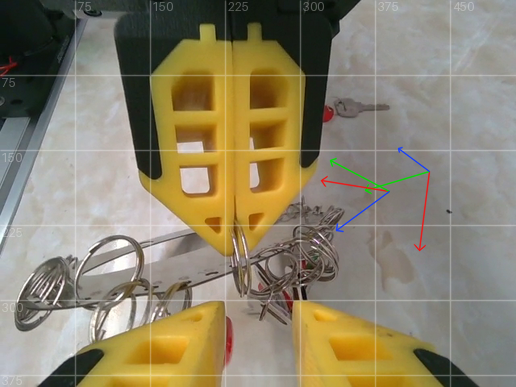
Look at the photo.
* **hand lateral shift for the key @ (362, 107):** right by 10.3 centimeters
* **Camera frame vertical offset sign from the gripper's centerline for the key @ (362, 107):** up
